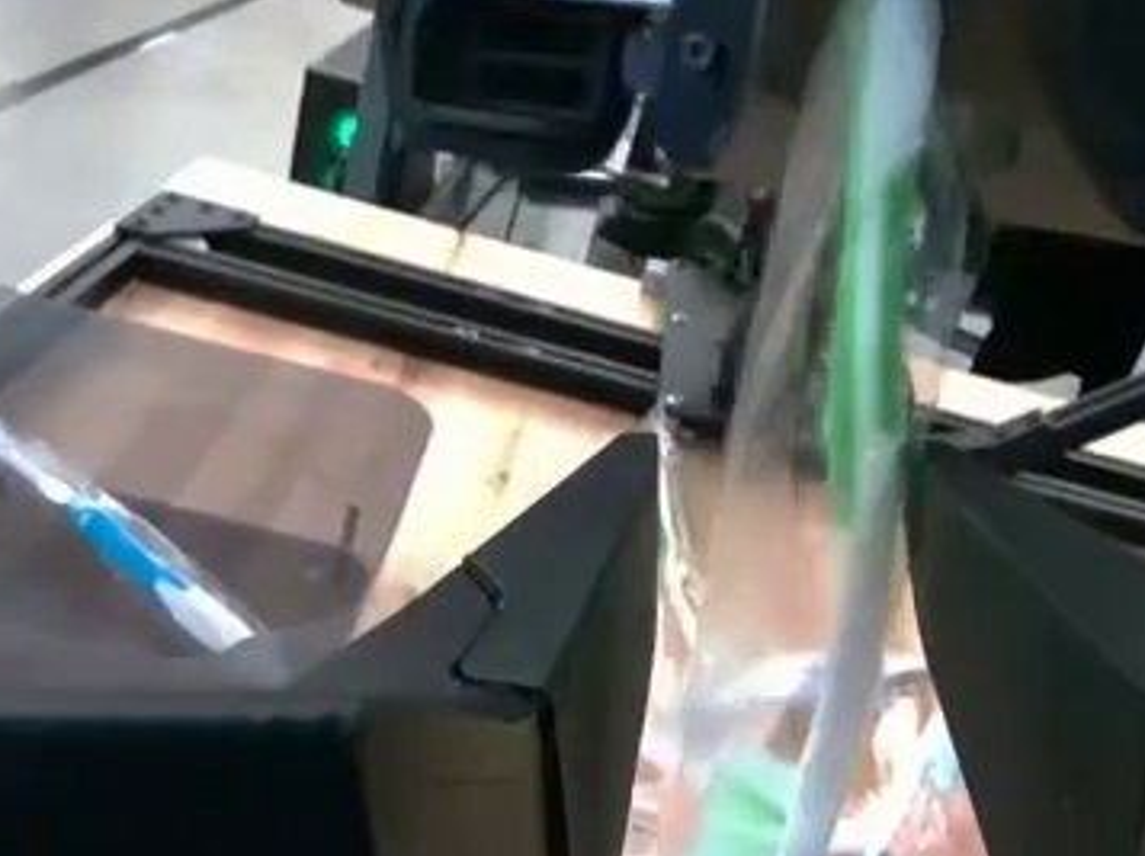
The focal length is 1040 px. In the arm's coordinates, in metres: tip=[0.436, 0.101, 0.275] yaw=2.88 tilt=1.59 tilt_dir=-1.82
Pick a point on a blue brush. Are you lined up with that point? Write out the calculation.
Blue brush: at (62, 498)
Where the gripper would land if it went straight down: (785, 504)
Error right in the image ~ -0.201 m
Error up in the image ~ 0.237 m
Image right, in the arm's axes = (cos(yaw), sin(yaw)) = (cos(2.88), sin(2.88)) = (-0.966, 0.259)
Image up, in the arm's axes = (-sin(yaw), cos(yaw)) = (-0.259, -0.966)
Move = error right * image right + error up * image up = -0.201 * (-0.966, 0.259) + 0.237 * (-0.259, -0.966) = (0.133, -0.281) m
Goal = tip + move = (0.436, 0.101) + (0.133, -0.281) = (0.569, -0.180) m
Distance to move = sqrt(0.133**2 + (-0.281)**2) = 0.311 m
Lined up (within 0.02 m)? 0.311 >= 0.02, so no
